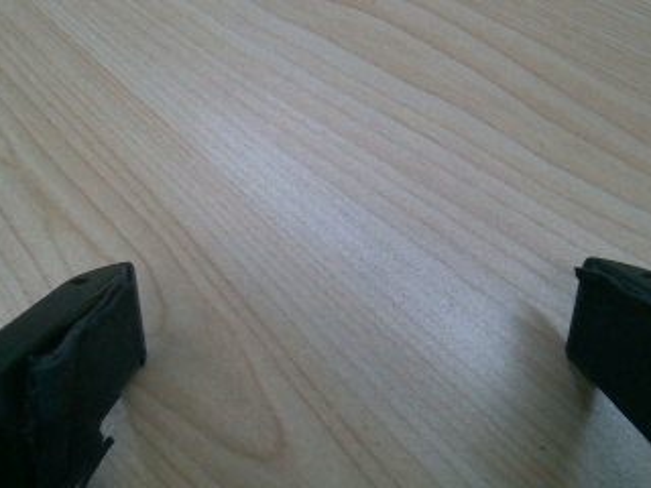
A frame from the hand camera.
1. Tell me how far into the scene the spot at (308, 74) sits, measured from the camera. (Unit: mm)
The distance from the camera to the spot at (308, 74) is 136 mm.
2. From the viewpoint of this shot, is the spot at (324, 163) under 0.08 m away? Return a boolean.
false
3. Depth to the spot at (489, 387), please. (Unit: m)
The spot at (489, 387) has a depth from the camera of 0.096 m.
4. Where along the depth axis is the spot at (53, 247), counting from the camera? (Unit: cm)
Looking through the camera, the spot at (53, 247) is about 10.8 cm away.
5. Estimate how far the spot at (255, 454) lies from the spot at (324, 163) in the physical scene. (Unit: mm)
The 3D distance between the spot at (324, 163) and the spot at (255, 454) comes to 73 mm.
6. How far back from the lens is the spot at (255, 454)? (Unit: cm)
From the lens, the spot at (255, 454) is about 8.9 cm away.
